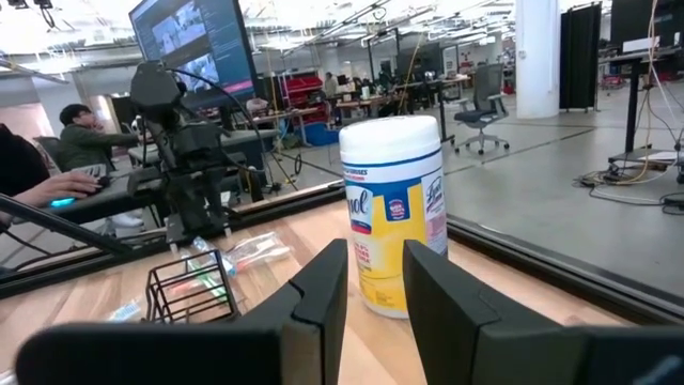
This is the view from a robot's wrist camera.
**Question:** In three-dimensional space, how far apart are the surface at (617, 253) and the surface at (618, 132), in feet?
**Answer:** A string stretched from the surface at (617, 253) to the surface at (618, 132) would measure 11.2 ft.

**Question:** Where along the depth axis is the surface at (457, 51), counting from the camera, in feet?
**Answer:** The depth at the surface at (457, 51) is 18.4 ft.

**Question:** Give me the range from the camera to the surface at (607, 87). Measure in feet.
**Answer:** The range from the camera to the surface at (607, 87) is 20.3 ft.

**Question:** Looking at this photo, what's the depth of the surface at (617, 253), in feet?
**Answer:** The z-distance from the camera to the surface at (617, 253) is 6.4 ft.

**Question:** i need the depth for the surface at (618, 132)
Measure in feet.
**Answer:** The camera's distance to the surface at (618, 132) comes out to 14.6 ft.

